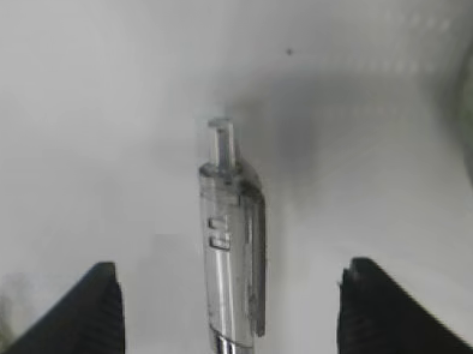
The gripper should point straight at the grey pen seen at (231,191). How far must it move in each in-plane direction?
0.001 m right / 0.008 m up
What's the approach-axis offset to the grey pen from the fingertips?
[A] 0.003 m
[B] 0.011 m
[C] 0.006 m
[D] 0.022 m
D
